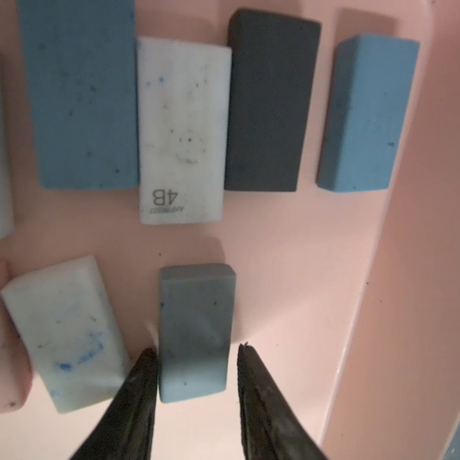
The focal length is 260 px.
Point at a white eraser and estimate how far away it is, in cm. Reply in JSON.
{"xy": [66, 330], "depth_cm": 7.6}
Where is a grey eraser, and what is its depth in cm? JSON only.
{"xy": [195, 314], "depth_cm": 7.9}
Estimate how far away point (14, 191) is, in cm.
6.8
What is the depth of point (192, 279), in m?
0.077
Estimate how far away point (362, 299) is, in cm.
11.1
